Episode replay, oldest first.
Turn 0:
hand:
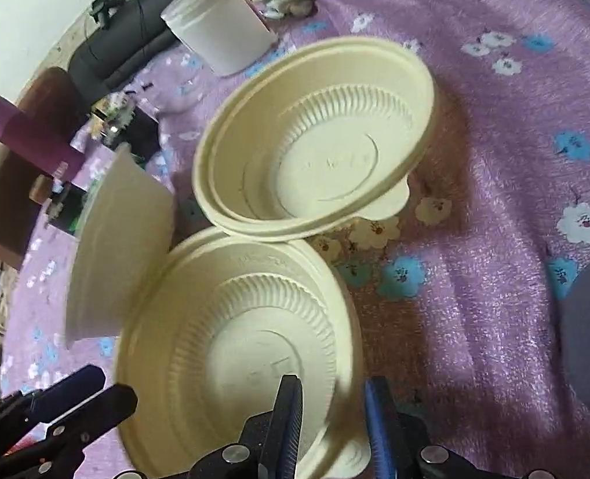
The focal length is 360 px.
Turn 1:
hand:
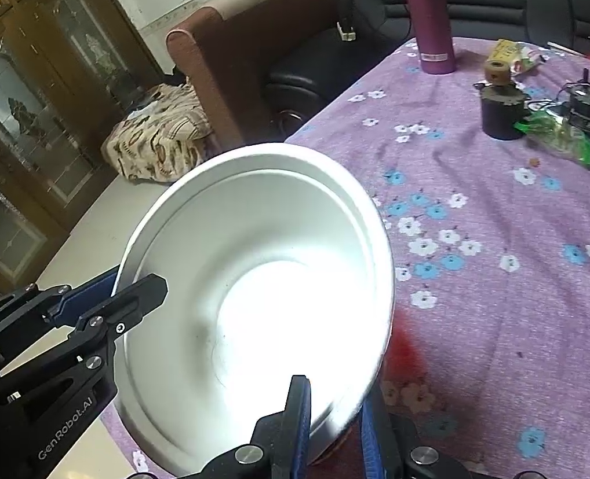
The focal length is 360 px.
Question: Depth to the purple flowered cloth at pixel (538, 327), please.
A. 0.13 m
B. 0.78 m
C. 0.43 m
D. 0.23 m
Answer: D

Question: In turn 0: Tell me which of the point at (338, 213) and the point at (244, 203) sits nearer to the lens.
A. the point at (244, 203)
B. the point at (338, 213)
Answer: B

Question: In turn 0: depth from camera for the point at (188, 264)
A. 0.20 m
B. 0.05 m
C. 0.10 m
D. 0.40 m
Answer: A

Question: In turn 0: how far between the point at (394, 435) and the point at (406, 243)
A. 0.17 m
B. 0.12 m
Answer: B

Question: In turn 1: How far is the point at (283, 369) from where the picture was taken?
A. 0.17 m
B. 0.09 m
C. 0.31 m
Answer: A

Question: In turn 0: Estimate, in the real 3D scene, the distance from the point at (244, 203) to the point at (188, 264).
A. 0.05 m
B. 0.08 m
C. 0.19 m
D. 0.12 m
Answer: A

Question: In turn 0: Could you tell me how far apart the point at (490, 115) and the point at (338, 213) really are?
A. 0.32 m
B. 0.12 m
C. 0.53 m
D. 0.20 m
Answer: B

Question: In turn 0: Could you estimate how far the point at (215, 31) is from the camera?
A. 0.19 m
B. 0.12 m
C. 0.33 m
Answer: C

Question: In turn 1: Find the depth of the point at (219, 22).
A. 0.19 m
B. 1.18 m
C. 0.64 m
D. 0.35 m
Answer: B

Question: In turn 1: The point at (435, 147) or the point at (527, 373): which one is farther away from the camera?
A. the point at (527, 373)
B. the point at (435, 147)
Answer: B

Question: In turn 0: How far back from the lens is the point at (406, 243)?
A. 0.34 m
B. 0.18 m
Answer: B

